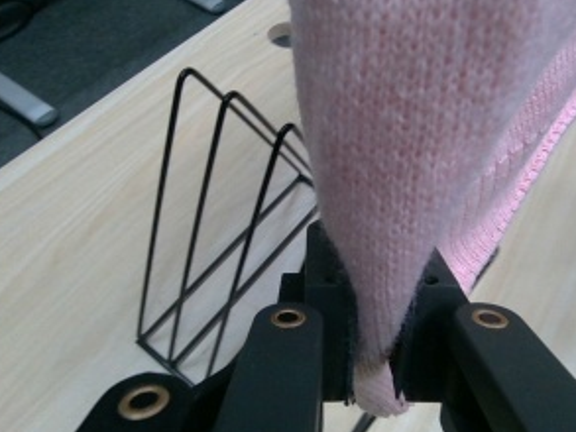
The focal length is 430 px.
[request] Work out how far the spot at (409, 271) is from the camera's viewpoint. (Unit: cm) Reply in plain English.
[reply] 7.4 cm, roughly.
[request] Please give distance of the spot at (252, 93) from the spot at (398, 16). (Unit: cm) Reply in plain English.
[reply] Close to 41.5 cm.
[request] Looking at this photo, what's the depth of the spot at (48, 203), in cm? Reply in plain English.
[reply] 38.3 cm.
